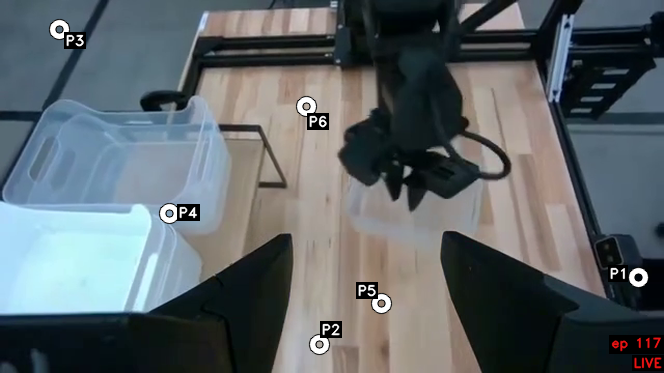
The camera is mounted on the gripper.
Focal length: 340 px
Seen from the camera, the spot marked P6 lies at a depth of 27.1 inches.
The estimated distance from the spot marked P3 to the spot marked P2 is 105.8 inches.
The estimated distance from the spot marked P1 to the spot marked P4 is 25.6 inches.
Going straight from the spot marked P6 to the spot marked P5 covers 16.1 inches.
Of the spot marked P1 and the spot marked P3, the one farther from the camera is the spot marked P3.
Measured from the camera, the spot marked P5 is 20.1 inches away.
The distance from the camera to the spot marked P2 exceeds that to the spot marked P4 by 5.7 inches.
